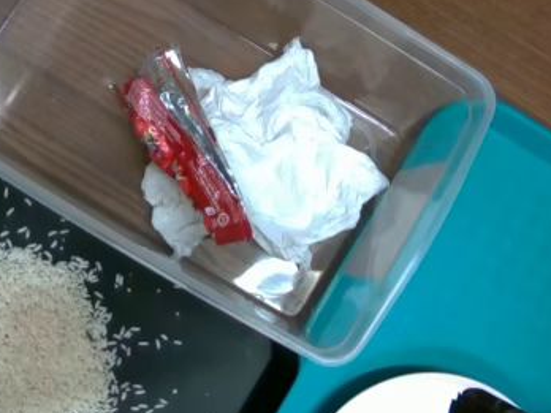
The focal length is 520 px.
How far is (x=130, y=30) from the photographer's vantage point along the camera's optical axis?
37.2cm

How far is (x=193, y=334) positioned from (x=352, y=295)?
0.11 metres

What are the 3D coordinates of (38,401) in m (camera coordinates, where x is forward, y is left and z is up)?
(0.328, 0.161, -0.133)

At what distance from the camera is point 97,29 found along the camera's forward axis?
367 millimetres

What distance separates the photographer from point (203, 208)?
1.033 ft

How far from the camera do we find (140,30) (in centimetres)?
37.3

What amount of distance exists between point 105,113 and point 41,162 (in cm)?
5.7

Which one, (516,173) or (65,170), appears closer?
(65,170)

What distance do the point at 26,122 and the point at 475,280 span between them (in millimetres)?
348

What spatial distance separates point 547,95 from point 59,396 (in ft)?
1.40

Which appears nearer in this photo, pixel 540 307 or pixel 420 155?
pixel 420 155

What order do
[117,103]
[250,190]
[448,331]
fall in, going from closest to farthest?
[250,190]
[117,103]
[448,331]

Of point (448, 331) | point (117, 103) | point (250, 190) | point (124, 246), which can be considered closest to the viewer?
point (124, 246)

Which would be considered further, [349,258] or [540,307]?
[540,307]

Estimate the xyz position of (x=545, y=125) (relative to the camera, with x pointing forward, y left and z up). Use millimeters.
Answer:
(427, -205, 61)

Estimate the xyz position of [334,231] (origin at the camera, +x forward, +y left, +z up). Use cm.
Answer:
(36.4, -4.0, -1.8)

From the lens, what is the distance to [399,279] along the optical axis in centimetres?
28.6

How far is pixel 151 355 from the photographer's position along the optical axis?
347mm

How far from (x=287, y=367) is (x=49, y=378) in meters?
0.17

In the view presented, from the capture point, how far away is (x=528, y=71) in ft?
1.41

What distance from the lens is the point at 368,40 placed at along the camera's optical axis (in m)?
0.32

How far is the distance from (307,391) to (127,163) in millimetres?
207

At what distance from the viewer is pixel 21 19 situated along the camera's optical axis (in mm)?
355
